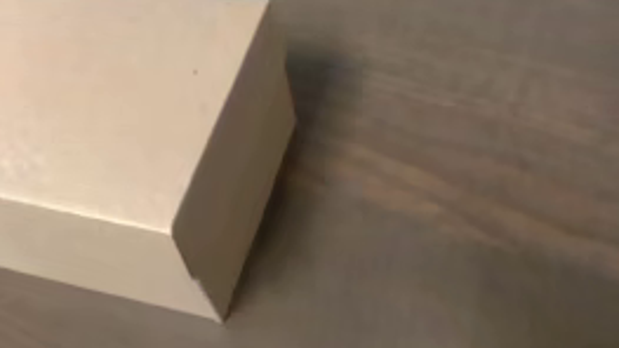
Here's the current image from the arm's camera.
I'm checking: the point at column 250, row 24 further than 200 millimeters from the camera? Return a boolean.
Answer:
true
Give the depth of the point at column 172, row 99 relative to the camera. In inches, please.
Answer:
Depth: 13.4 inches.
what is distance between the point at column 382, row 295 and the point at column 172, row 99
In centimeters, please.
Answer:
My estimate is 14.5 centimeters.
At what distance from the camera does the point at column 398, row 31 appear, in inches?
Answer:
Maybe 19.1 inches.
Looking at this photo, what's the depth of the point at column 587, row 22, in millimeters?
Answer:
About 471 millimeters.
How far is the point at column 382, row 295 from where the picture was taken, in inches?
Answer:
Close to 15.3 inches.
